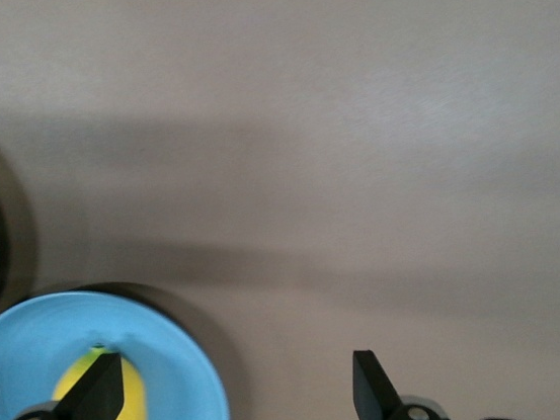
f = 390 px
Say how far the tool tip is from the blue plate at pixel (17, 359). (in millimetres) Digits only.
225
